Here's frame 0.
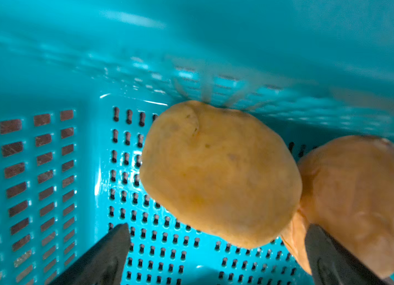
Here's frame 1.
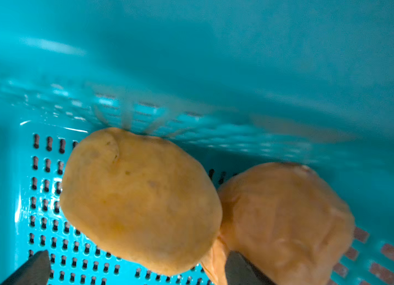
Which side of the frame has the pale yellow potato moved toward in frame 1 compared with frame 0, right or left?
left

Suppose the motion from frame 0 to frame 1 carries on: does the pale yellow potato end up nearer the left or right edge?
left

